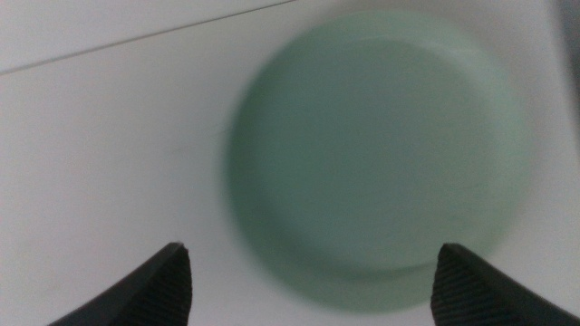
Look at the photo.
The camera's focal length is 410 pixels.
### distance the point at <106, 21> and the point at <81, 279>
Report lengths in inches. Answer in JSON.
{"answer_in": 7}

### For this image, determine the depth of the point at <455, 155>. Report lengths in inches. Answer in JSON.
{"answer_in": 10}

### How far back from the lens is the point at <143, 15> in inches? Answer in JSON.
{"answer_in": 12}

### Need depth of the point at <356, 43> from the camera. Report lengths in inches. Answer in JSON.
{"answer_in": 11}

